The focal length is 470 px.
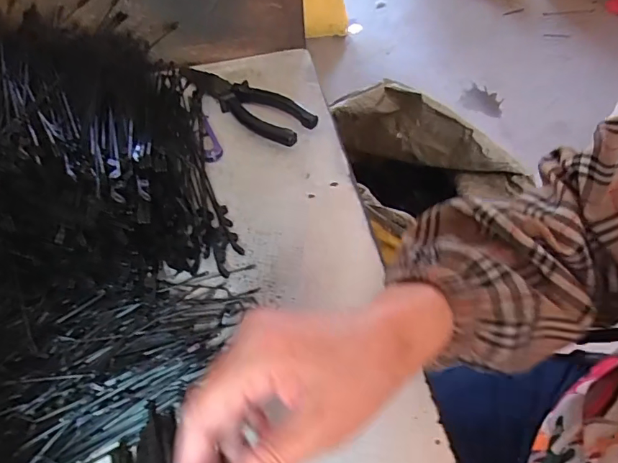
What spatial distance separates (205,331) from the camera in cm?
33.7

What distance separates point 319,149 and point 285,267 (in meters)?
0.13

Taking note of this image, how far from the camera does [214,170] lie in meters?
0.44

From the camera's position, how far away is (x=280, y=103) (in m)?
0.47

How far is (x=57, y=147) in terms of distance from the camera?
35.3cm

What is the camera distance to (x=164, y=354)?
32.2 cm

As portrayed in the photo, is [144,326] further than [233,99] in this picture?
No

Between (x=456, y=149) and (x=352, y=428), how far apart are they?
0.63 m

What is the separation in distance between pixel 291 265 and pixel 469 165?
513mm

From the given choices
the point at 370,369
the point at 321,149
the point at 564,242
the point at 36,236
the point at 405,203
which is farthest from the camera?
the point at 405,203

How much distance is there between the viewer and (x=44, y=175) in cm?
34.1

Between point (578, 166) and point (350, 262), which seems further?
point (350, 262)

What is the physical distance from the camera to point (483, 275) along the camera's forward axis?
25.8 cm

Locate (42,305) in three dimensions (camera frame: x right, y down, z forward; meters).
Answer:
(-0.191, 0.053, 0.340)

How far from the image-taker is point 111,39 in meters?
0.49

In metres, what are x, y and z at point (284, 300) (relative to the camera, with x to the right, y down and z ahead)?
(-0.018, 0.051, 0.352)

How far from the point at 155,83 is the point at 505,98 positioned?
1444 millimetres

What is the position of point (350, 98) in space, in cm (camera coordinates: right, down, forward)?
(6.6, -21.5, 76.4)

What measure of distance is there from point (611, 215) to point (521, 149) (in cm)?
137.6

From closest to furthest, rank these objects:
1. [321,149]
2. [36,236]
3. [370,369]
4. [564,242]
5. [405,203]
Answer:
[370,369] → [564,242] → [36,236] → [321,149] → [405,203]

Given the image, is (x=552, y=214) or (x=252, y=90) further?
(x=252, y=90)

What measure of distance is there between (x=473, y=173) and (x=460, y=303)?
587mm

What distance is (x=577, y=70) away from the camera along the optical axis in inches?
67.62
